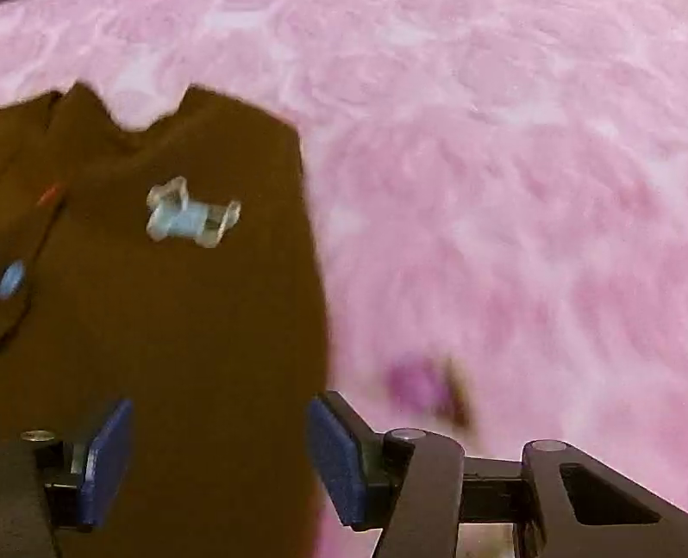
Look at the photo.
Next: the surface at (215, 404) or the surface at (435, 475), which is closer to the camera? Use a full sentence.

The nearer to the camera, of the surface at (215, 404) and the surface at (435, 475), is the surface at (435, 475).

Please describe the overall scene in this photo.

A brown garment with a small light-coloured animal-shaped decoration lies on a pink and white patterned fabric surface. Two dark gripper jaws with blue pads extend into view from the bottom of the picture. A blurry purple and brown patch is also visible on the pink surface.

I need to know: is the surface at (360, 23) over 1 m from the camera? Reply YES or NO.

NO

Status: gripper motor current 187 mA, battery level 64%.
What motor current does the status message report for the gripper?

187 mA.

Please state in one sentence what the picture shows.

The picture shows a robotic gripper positioned over a brown garment that is laid out on a pink and white patterned fabric.

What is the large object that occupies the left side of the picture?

A brown garment.

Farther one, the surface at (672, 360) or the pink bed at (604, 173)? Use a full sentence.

Of the surface at (672, 360) and the pink bed at (604, 173), the camera is farther from the pink bed at (604, 173).

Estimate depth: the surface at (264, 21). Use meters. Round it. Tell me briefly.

The surface at (264, 21) is at a depth of 0.61 m.

